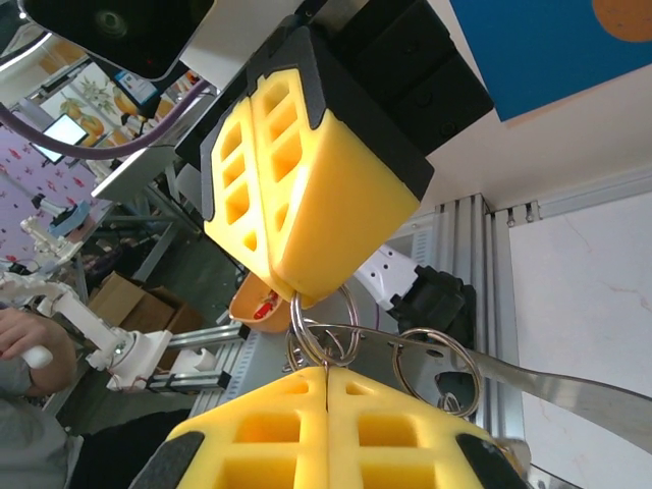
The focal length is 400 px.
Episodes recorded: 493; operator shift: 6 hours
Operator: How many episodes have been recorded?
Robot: 493 episodes have been recorded.
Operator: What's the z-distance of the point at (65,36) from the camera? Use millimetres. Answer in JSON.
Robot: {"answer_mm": 115}
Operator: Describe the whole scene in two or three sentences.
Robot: Two pairs of yellow gripper fingers with black parts meet near metal rings in the middle of a workspace. Around them are metal frame rails, a pale panel and a flat strip of metal. On the left, a person in a grey top sits near white robotic arms, with cardboard boxes and a purple patterned wall beyond.
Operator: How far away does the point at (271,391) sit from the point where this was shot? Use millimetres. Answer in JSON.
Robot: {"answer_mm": 78}
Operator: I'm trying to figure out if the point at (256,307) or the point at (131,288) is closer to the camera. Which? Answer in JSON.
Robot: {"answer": "point at (256,307)"}
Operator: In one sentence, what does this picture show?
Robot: It shows yellow robot gripper fingers around metal rings in a busy workshop, with a person and white robotic arms in the background.
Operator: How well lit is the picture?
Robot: Fairly bright, with darker areas
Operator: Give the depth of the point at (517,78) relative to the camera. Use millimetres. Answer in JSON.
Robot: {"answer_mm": 572}
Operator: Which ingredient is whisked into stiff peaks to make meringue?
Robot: Egg whites
